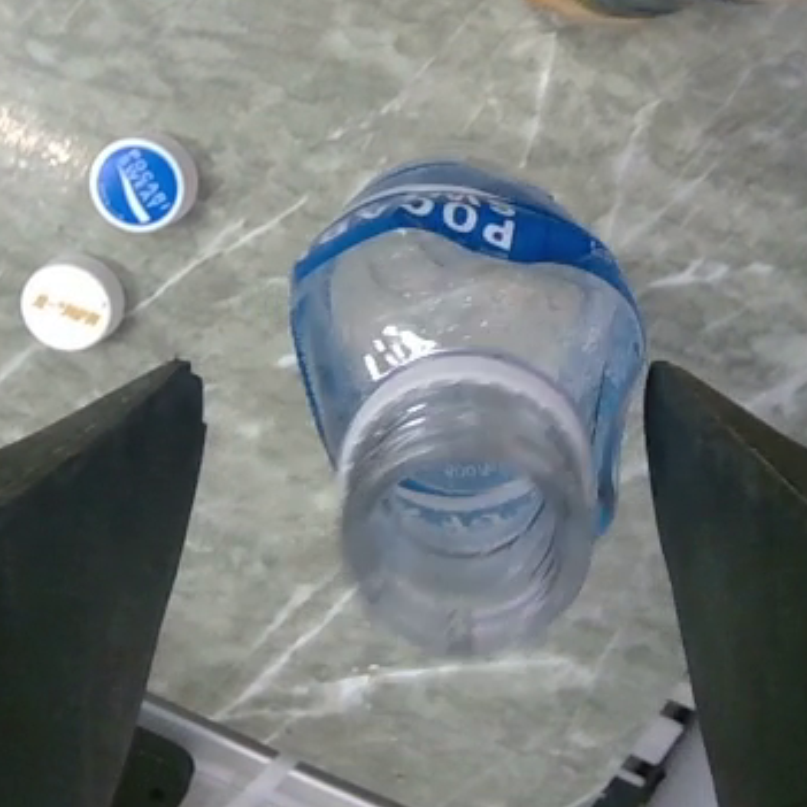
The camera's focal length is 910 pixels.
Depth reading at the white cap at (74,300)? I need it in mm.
289
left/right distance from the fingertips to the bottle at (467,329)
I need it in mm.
right by 8
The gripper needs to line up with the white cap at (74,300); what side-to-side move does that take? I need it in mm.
left by 116
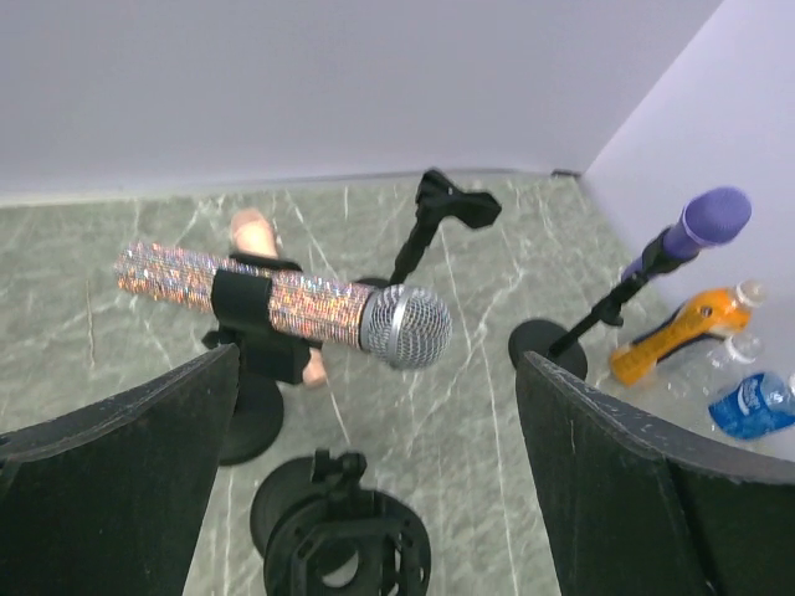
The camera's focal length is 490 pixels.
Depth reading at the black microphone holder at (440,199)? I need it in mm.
435
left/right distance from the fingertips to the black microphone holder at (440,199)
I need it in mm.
right by 42
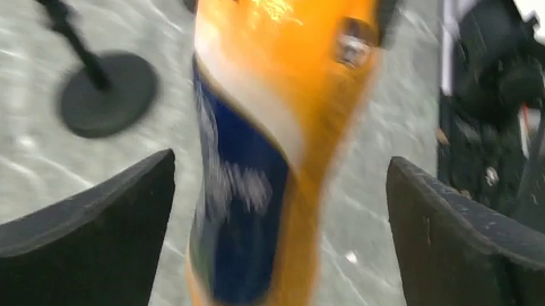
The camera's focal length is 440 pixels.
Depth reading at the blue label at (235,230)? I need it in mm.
151
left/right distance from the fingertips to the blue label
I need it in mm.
left by 15
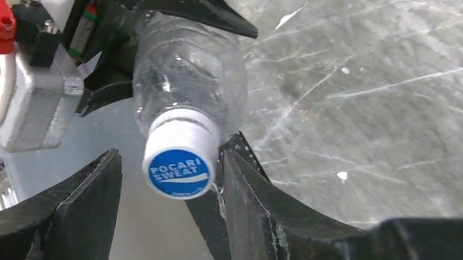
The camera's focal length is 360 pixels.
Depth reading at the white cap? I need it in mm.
137
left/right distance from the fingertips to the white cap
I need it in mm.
right by 4
